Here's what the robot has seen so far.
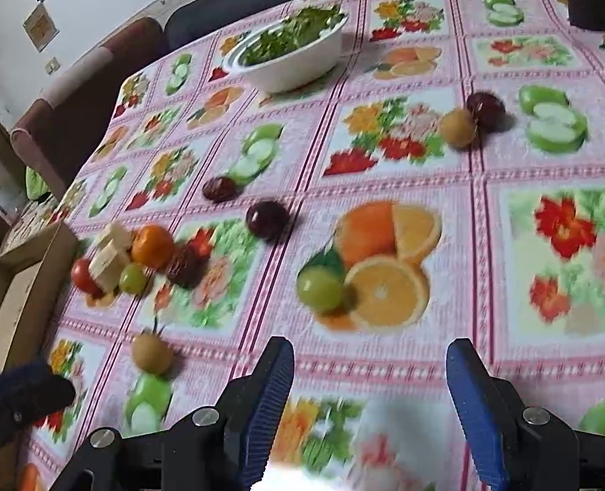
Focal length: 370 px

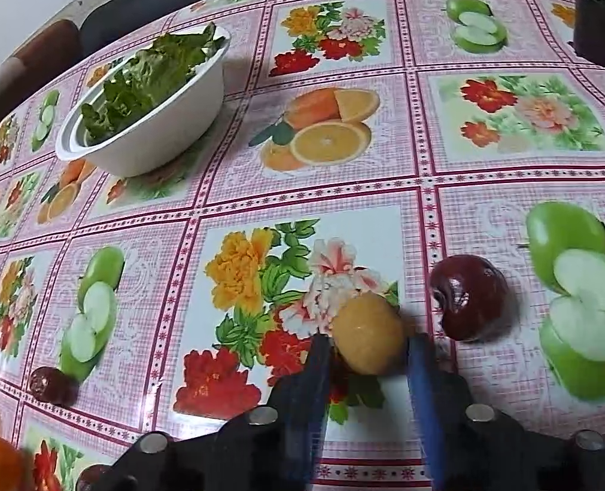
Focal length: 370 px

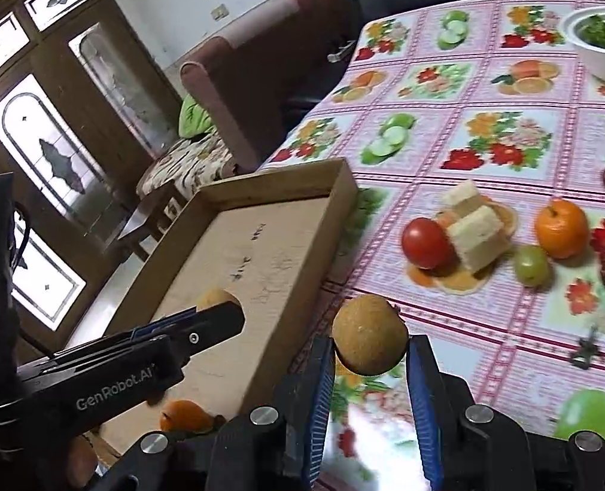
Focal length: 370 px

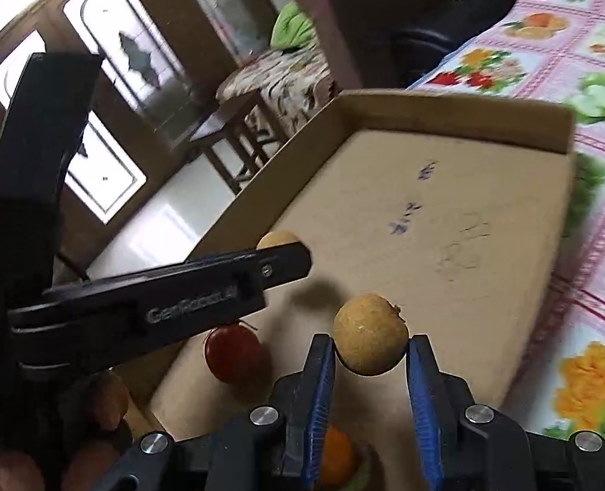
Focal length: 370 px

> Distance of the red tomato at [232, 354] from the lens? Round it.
19 centimeters.
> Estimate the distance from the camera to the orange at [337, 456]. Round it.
13 centimeters.
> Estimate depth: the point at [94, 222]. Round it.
274 centimeters.
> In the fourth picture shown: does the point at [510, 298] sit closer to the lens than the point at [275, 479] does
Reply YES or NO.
NO.
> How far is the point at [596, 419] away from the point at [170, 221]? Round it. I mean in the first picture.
34 centimeters.
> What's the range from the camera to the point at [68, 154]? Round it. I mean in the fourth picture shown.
10 centimeters.
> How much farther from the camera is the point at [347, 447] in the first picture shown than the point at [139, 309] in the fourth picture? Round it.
5 centimeters.
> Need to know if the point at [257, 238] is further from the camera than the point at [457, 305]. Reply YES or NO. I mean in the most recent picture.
YES.
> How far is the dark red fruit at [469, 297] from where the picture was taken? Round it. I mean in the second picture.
11 centimeters.
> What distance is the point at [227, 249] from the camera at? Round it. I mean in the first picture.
26 centimeters.
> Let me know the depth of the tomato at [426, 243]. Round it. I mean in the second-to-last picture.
22 centimeters.
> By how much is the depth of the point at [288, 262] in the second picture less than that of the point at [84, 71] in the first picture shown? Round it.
113 centimeters.
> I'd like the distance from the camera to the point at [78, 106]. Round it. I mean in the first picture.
129 centimeters.
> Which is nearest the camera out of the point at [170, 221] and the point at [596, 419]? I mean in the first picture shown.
The point at [596, 419].
